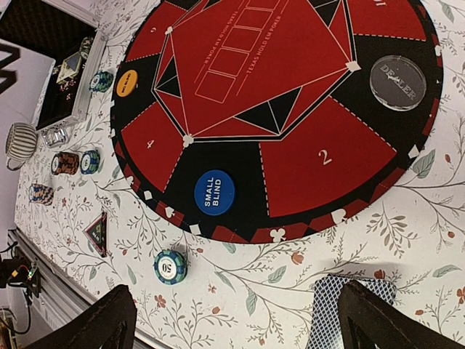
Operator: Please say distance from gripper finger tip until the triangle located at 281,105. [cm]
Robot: About 20.5 cm straight-line.
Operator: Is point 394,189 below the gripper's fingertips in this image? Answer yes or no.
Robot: No.
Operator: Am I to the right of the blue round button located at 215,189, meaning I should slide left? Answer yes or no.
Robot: Yes
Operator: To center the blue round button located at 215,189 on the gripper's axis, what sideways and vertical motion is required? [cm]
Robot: Move 2.0 cm left and 3.8 cm down.
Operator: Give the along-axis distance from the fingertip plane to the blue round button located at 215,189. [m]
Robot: Estimated 0.166 m.
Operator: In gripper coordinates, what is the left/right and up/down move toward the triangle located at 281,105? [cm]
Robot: Move 4.9 cm right and 4.6 cm up.
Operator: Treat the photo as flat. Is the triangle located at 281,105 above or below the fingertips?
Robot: The triangle located at 281,105 appears above the fingertips in the photo.
